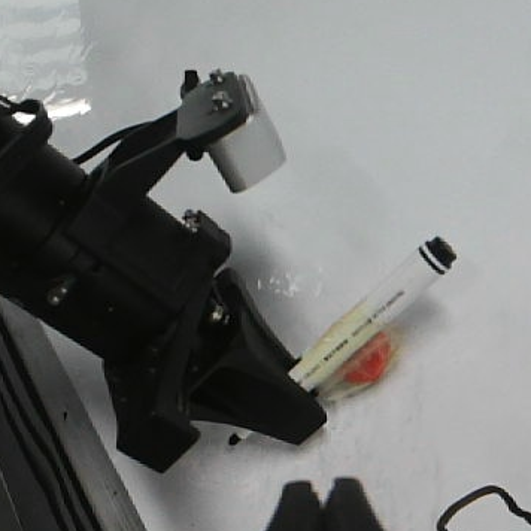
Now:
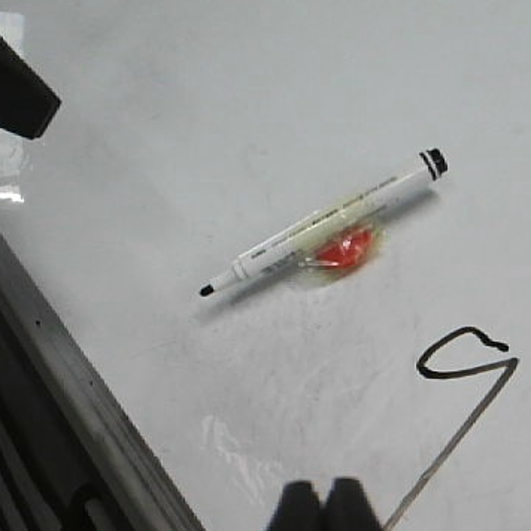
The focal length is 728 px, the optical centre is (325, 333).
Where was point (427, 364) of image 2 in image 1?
[448, 526]
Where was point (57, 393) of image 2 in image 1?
[85, 498]
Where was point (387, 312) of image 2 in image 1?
[407, 452]
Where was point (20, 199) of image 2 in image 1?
hidden
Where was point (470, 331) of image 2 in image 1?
[496, 492]
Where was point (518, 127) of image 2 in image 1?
out of view
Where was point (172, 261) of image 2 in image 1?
hidden
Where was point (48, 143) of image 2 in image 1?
hidden
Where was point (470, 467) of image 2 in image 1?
out of view
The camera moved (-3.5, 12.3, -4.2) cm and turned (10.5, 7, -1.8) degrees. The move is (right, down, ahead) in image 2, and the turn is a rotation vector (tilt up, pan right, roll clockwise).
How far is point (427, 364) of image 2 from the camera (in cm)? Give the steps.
In image 1: (448, 526)
Lens distortion: small
With the camera's turn undone = (448, 526) rotated by (-10.5, -7, 1.8) degrees = (354, 677)
Parallax in y = 677 - 364 = 313 px
Pixels from centre = 677 - 333 = 344 px
Depth = (focal length * move down - pixels from centre * move ahead) / parallax = (728 * 12.3 - 344 * (-4.2)) / 313 = (8954.4 - (-1444.8)) / 313 = 10399.2 / 313 = 33.2 cm
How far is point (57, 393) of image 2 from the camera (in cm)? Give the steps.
In image 1: (85, 498)
Lens distortion: small
With the camera's turn undone = (85, 498) rotated by (-10.5, -7, 1.8) degrees = (-46, 649)
Parallax in y = 649 - 393 = 256 px
Pixels from centre = 649 - 333 = 316 px
Depth = (focal length * move down - pixels from centre * move ahead) / parallax = (728 * 12.3 - 316 * (-4.2)) / 256 = (8954.4 - (-1327.2)) / 256 = 10281.6 / 256 = 40.2 cm
